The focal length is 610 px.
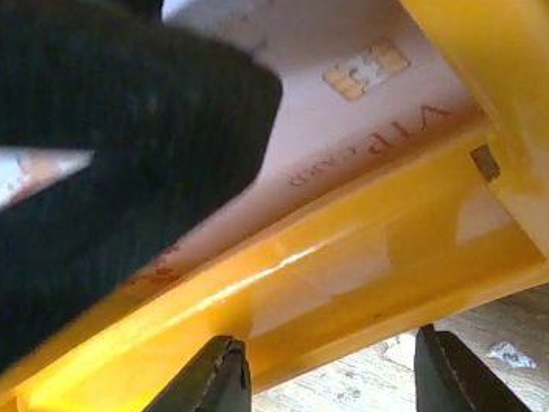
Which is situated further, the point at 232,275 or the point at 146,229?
the point at 232,275

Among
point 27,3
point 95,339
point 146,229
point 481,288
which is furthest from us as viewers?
point 95,339

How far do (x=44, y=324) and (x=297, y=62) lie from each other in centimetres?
6.9

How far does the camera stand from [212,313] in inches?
3.68

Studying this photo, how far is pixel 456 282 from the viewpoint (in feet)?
0.26

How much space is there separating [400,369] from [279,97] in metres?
0.08

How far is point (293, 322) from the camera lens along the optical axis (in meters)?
0.09

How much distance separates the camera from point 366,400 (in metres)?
0.13

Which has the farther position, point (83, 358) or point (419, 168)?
point (83, 358)

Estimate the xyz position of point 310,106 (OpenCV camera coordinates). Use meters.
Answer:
(0.007, -0.018, 0.109)

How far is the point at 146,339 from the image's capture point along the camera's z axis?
10.0 cm

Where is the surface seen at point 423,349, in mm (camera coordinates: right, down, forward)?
(22, 21, 91)

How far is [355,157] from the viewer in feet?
0.35

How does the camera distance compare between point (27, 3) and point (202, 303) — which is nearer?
point (27, 3)

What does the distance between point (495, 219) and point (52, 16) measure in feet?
0.18

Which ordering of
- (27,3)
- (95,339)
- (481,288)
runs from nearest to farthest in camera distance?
(27,3) → (481,288) → (95,339)

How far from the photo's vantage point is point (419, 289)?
83 millimetres

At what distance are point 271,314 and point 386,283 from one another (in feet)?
0.06

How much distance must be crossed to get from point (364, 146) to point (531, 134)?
0.05 m

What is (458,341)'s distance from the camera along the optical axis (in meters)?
0.09

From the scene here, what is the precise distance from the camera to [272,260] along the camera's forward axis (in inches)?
3.34

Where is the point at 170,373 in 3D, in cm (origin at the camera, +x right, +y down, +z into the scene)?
(-1.7, 2.8, 10.6)
